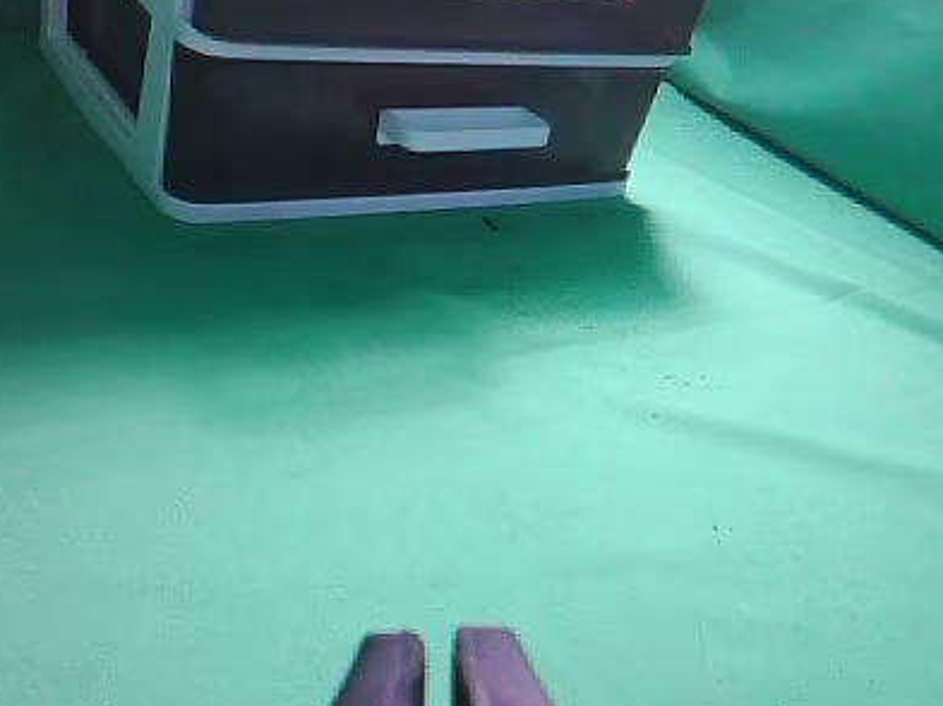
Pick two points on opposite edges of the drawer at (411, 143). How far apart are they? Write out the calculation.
Physical size ~ 7.7 cm
Endpoints: (409, 192), (415, 65)
Apparent size = sqrt((415 - 409)**2 + (192 - 65)**2) = 127 px
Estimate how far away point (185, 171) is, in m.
0.626
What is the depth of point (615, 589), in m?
0.479
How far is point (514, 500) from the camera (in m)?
0.510
